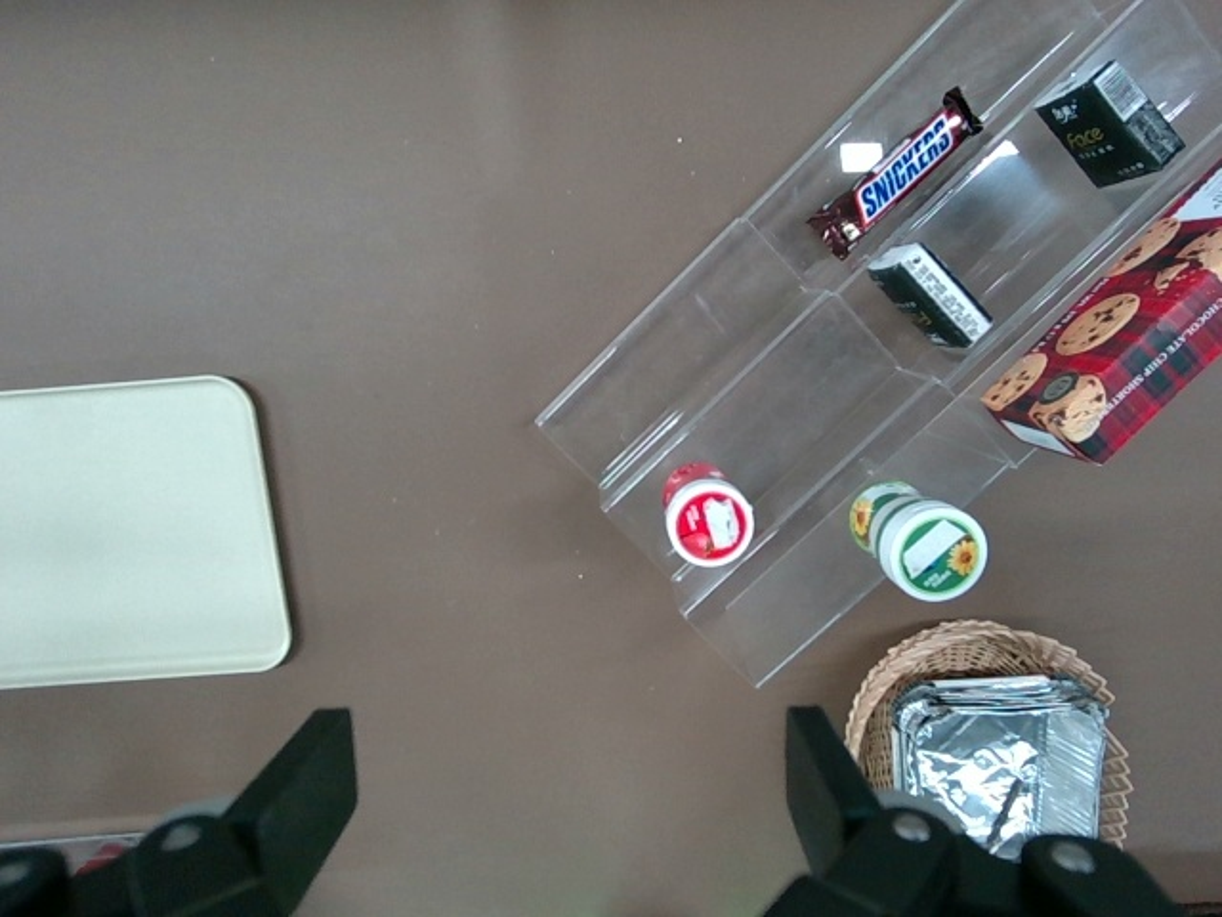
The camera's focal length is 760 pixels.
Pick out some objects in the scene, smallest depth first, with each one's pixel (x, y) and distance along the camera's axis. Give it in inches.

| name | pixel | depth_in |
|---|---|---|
| white green jar | [932, 551] | 15.2 |
| white red jar | [707, 520] | 16.5 |
| small black box | [911, 276] | 18.0 |
| chocolate bar | [846, 218] | 19.9 |
| clear plastic organizer | [776, 362] | 23.7 |
| wicker basket | [953, 648] | 24.8 |

